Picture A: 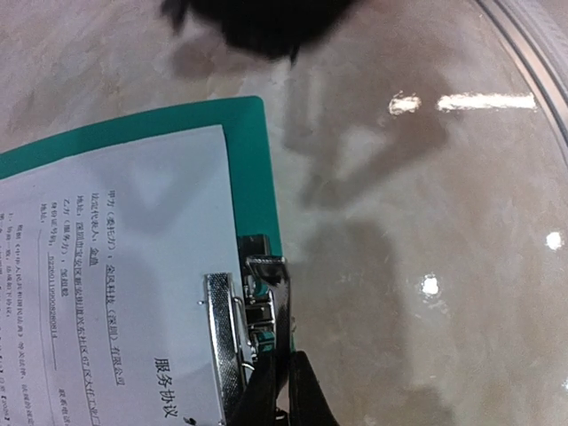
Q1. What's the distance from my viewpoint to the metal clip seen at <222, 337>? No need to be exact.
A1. 0.10 m.

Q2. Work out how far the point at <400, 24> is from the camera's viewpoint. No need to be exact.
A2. 0.16 m.

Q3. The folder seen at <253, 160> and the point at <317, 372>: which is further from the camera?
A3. The folder seen at <253, 160>.

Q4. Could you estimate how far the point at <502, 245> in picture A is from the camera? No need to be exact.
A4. 0.12 m.

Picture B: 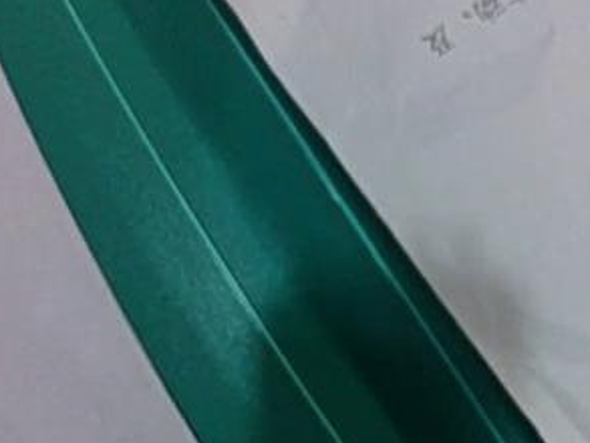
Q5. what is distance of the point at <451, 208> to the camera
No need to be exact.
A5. 0.11 m.

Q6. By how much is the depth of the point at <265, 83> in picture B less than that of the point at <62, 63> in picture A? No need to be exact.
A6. 0.05 m.

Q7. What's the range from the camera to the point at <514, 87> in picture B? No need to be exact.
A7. 0.11 m.

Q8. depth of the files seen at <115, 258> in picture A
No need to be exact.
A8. 0.11 m.

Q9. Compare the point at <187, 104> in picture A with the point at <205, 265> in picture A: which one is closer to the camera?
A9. The point at <205, 265> in picture A.

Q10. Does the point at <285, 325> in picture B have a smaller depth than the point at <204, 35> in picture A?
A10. Yep.

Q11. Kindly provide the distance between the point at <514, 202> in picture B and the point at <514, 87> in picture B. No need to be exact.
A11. 0.02 m.

